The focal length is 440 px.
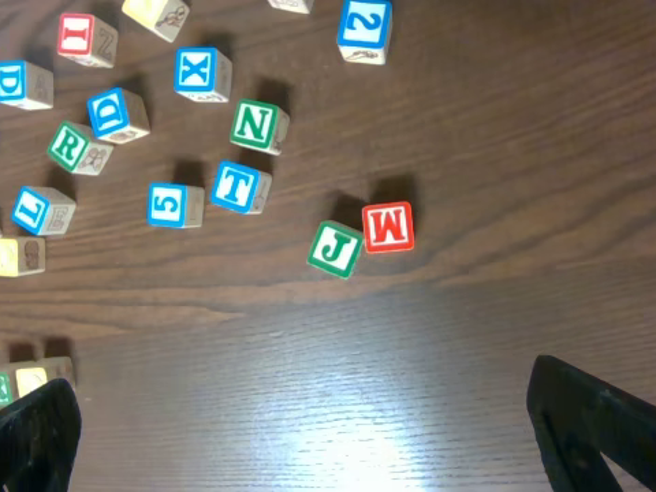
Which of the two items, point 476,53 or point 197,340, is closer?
point 476,53

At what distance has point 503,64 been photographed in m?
0.295

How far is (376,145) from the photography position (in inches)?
12.26

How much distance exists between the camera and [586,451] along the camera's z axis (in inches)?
3.38

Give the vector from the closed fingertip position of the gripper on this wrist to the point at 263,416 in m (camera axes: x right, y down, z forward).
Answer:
(-0.042, 0.097, 0.245)

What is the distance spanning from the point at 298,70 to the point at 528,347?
0.247 metres

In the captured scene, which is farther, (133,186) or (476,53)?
(133,186)

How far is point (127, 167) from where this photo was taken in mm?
345

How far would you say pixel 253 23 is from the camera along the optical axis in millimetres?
320

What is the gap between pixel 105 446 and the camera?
367mm

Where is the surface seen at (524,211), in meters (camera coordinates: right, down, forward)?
(0.126, -0.023, 0.299)

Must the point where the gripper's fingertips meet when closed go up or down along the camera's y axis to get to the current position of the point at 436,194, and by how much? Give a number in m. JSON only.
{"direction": "up", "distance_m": 0.069}

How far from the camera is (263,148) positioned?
29.5 centimetres

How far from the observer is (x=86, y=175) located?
0.352 meters

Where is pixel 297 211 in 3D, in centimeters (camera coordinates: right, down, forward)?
(-2.3, -2.5, 32.4)

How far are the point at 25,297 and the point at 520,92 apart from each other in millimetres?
425

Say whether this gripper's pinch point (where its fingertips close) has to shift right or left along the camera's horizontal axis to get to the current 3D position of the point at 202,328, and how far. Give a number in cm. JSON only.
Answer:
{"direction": "left", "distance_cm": 9.0}

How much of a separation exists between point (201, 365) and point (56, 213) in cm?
16.9

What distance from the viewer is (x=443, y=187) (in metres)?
0.306

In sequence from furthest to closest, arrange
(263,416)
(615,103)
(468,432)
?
(263,416), (468,432), (615,103)

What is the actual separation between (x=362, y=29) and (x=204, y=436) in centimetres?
32.2

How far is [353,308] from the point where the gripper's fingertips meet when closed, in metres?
0.229

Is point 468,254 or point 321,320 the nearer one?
point 468,254

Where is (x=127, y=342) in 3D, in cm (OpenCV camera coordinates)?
(-16.7, 8.1, 35.6)

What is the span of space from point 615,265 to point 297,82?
0.241 meters

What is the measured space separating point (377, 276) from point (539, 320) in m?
0.107

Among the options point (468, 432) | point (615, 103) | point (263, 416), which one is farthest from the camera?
point (263, 416)
